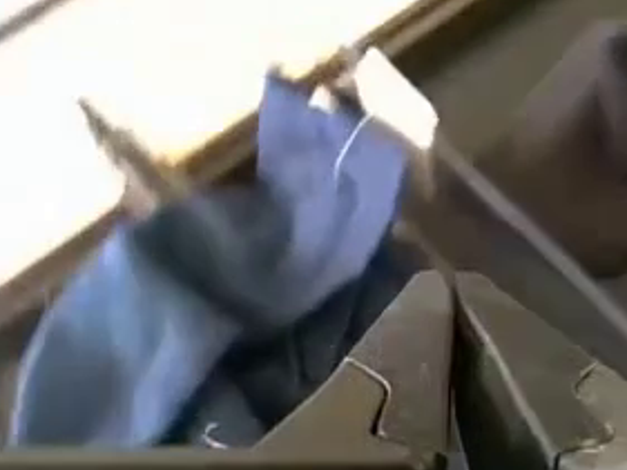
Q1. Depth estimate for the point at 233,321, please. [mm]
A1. 229 millimeters

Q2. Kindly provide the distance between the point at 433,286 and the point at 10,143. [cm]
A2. 32.8 centimeters

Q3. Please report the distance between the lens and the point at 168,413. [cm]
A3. 22.5 centimeters

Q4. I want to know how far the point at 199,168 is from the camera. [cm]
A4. 33.1 centimeters

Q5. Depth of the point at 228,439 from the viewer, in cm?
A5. 22.0 centimeters

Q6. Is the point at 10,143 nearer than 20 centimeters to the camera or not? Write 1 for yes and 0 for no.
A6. 0

